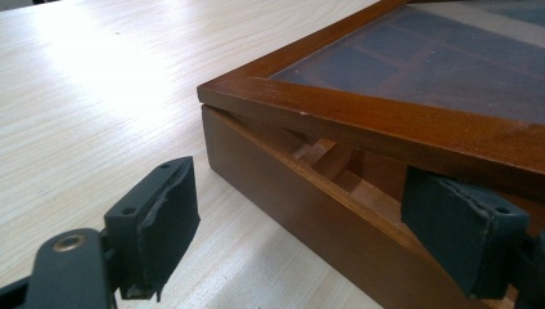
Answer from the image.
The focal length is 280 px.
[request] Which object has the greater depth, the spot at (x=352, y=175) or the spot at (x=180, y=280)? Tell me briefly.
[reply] I think the spot at (x=352, y=175).
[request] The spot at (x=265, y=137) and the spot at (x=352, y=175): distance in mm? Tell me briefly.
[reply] 80mm
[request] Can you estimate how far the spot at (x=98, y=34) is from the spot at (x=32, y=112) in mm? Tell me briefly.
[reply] roughly 139mm
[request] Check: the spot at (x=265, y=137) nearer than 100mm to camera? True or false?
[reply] False
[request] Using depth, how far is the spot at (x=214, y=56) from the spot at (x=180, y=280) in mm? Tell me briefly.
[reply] ~226mm
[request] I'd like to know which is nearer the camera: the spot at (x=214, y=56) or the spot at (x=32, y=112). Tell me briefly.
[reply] Closer: the spot at (x=32, y=112)
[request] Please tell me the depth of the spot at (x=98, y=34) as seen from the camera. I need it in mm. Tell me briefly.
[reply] 308mm.
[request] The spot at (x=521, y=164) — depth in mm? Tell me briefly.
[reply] About 65mm from the camera.
